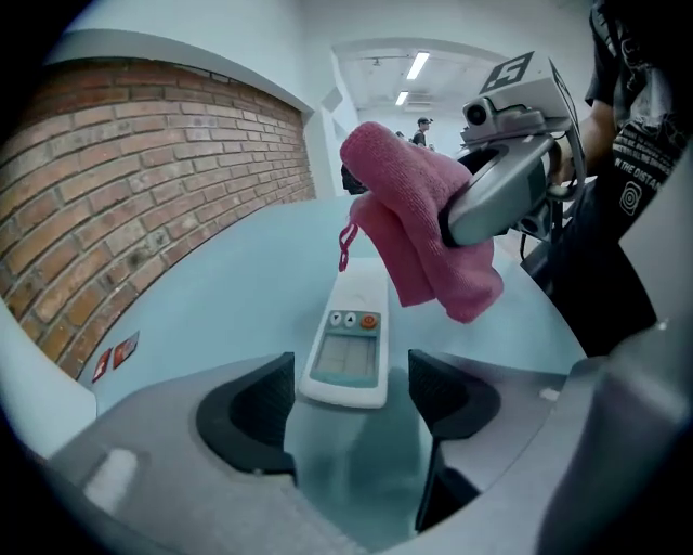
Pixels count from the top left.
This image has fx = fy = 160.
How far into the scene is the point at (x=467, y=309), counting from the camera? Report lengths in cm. The point at (x=467, y=309) sits about 10.4 cm away.
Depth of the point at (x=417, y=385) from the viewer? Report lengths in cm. About 5.8 cm from the camera.
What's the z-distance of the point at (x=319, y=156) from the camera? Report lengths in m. It's 1.293 m away.
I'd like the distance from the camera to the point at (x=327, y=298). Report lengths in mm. Looks like 180 mm.
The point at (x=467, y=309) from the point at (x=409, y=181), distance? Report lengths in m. It's about 0.097 m.
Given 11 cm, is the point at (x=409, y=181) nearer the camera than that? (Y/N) Y
